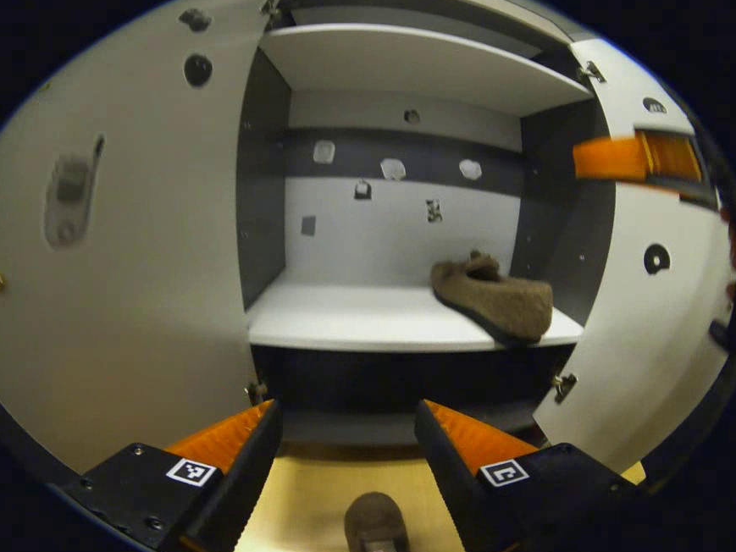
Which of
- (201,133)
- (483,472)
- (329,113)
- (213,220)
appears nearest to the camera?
(483,472)

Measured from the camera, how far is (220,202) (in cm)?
23.6

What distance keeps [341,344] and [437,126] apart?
49.0cm

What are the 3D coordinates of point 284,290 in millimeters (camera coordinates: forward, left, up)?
(437, 140, -27)

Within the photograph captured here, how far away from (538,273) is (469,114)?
0.388 meters

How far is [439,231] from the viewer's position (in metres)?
0.535

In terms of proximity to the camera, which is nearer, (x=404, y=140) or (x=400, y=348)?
(x=400, y=348)

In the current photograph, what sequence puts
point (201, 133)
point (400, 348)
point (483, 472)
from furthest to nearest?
point (400, 348) → point (201, 133) → point (483, 472)

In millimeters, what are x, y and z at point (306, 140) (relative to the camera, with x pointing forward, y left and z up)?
(467, 117, 306)

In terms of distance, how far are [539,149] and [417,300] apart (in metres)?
0.414

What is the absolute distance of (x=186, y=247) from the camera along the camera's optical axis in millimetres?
188

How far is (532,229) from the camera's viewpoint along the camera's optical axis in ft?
1.483

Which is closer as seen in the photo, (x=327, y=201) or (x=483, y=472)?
(x=483, y=472)

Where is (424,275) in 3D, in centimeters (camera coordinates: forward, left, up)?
(56.6, -12.1, 0.2)

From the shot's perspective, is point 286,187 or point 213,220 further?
point 286,187

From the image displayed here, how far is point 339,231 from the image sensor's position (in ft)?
1.754

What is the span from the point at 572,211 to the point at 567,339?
0.227 metres

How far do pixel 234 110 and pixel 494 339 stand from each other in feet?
1.464

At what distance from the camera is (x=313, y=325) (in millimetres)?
341

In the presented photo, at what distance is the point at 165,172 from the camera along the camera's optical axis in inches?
5.63

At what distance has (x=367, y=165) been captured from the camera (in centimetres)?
48.8

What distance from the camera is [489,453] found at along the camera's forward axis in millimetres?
80

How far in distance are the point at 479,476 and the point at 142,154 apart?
0.841 ft
